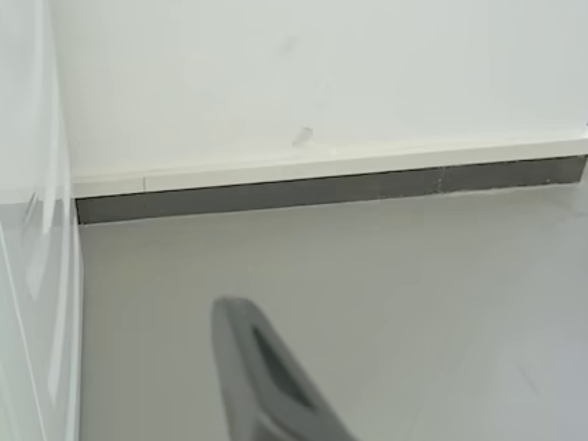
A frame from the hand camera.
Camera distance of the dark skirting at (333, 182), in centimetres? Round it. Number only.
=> 99
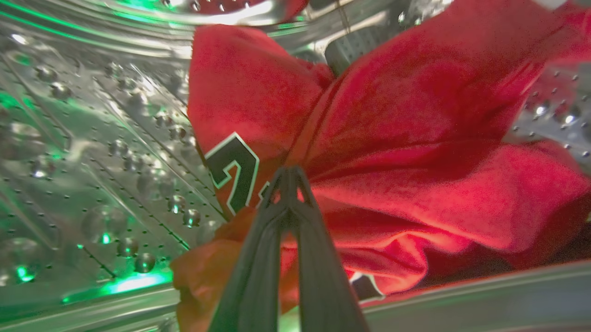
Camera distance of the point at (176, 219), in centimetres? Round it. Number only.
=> 19
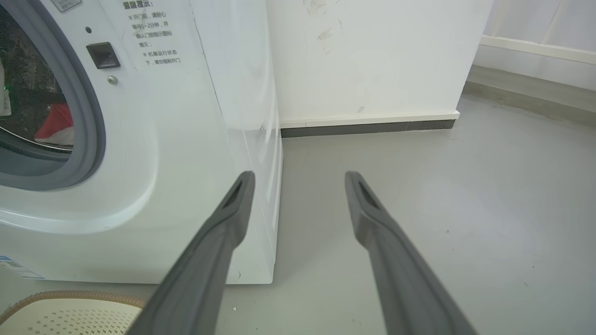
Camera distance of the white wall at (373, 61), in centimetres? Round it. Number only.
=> 75
